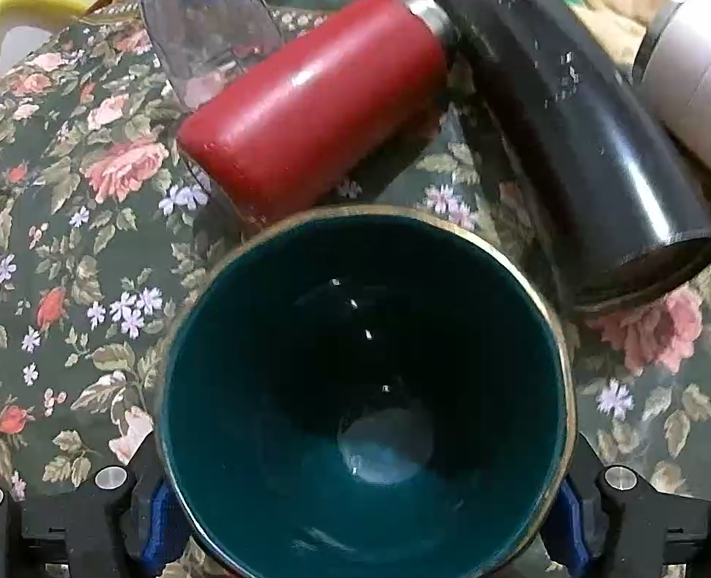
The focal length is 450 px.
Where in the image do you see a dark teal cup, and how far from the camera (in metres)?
(367,411), 0.128 metres

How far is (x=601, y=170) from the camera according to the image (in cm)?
12.3

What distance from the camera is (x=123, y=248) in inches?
8.11

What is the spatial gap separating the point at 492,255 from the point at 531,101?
0.100 metres

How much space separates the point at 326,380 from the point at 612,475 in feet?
0.250

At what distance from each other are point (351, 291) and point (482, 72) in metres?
0.128

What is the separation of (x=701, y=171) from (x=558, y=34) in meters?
0.111

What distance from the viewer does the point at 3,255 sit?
0.221 m

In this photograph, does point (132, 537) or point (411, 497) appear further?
point (411, 497)

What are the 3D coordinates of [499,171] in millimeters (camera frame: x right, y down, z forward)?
(65, -53, 193)

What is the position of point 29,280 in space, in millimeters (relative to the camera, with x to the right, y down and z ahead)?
(-185, -3, 210)

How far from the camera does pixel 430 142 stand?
202 mm

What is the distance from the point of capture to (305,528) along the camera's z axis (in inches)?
3.58

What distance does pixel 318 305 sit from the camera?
10.5 cm

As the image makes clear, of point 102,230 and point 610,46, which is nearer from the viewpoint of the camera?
point 102,230

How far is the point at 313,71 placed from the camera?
156mm

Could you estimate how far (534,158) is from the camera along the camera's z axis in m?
0.146

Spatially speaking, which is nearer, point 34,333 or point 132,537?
point 132,537
